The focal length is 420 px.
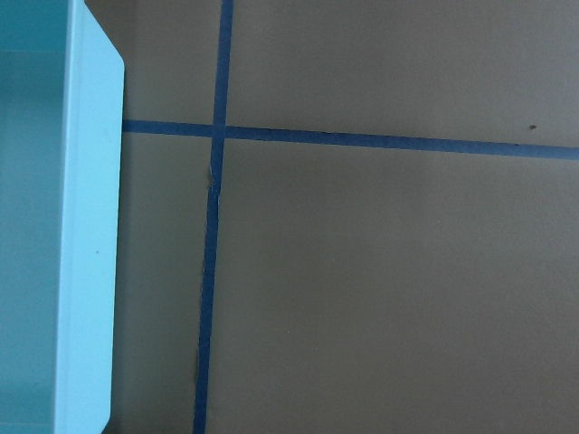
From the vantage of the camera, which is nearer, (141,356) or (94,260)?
(94,260)

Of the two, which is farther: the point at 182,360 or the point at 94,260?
the point at 182,360

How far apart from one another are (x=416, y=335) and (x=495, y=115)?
196 mm

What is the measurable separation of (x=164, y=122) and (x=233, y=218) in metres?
0.10

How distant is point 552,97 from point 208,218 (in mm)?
306

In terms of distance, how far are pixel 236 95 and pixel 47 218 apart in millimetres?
184

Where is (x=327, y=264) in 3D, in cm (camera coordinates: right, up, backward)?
(3.1, -4.0, -34.6)

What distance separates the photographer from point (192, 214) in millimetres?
345

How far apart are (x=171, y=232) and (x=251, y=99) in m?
0.13

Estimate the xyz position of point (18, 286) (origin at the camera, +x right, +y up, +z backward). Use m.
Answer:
(-0.221, -0.057, -0.338)

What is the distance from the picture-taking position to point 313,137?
0.35 metres

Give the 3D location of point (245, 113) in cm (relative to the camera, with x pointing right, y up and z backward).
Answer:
(-3.7, 8.5, -34.7)

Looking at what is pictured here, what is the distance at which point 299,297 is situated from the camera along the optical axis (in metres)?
0.35

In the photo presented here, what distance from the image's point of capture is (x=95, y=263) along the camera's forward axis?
0.28 m

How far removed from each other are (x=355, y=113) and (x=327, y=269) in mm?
132

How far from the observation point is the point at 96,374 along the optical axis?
0.29m

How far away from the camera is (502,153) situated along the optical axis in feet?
1.15

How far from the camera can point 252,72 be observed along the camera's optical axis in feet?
1.14

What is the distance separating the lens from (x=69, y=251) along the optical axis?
9.56 inches

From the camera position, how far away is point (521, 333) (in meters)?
0.35
